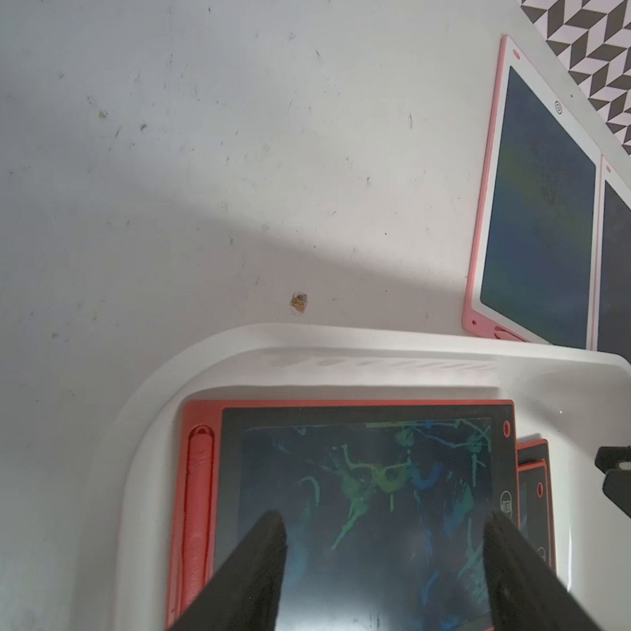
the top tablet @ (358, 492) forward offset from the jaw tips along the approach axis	2.9 in
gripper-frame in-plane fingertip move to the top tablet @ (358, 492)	0.1 in left and 2.8 in down
